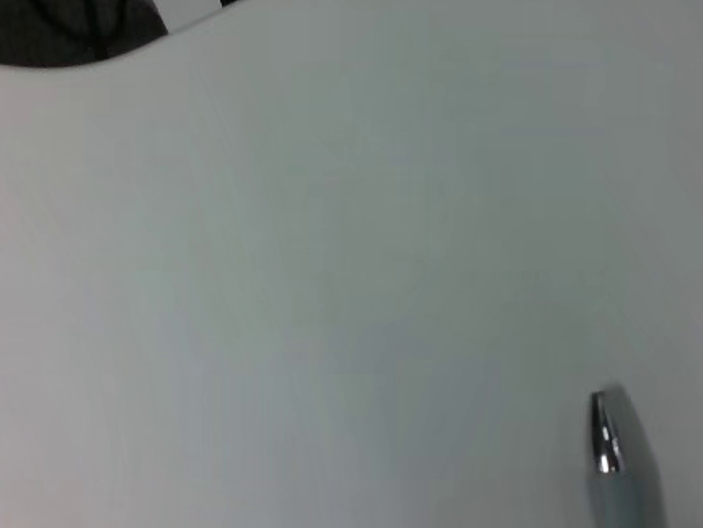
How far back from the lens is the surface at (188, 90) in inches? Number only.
8.9
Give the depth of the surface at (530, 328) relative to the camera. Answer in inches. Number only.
8.5
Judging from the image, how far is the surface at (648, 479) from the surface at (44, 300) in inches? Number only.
5.4
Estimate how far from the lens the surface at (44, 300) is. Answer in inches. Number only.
8.9
